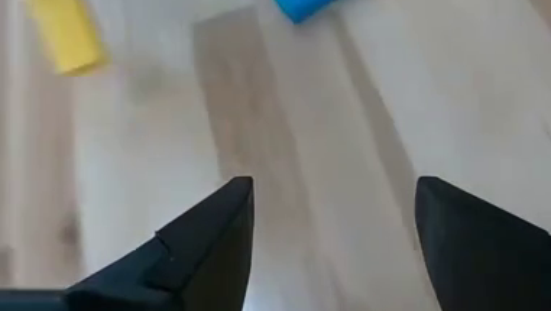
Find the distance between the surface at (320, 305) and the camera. ~23.9 cm.
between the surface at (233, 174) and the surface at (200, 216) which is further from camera The surface at (233, 174).
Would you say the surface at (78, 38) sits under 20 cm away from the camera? No.
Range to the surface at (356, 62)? ~28.0 cm.
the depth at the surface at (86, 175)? ~29.1 cm.
